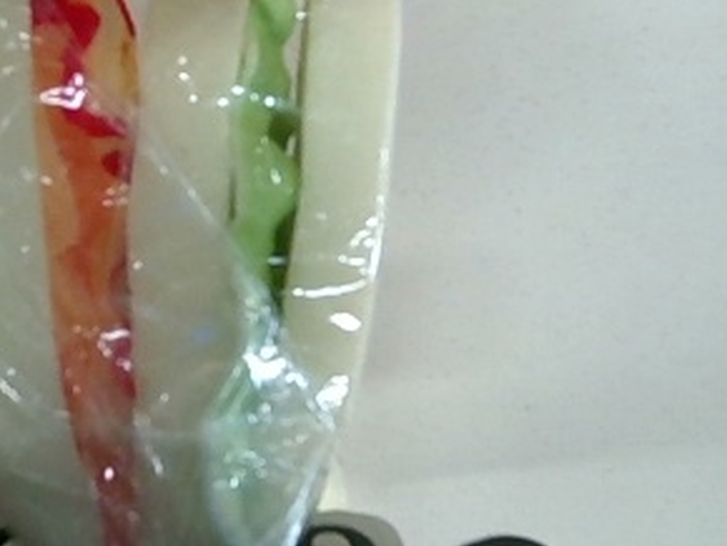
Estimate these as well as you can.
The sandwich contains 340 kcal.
Which is closer: the spot at (492, 442), the sandwich at (186, 299)? The sandwich at (186, 299)
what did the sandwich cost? Can't tell the price from this photo.
At what distance from the camera does the spot at (417, 211) appear? Around 204 mm
Depth estimate for the spot at (615, 11), please. Around 188 mm
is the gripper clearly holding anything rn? can't see it clearly gripping anything
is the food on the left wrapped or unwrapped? wrapped in clear plastic
The spot at (48, 369) to the sandwich at (186, 299), how far? Around 18 mm
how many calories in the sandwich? 340 kcal
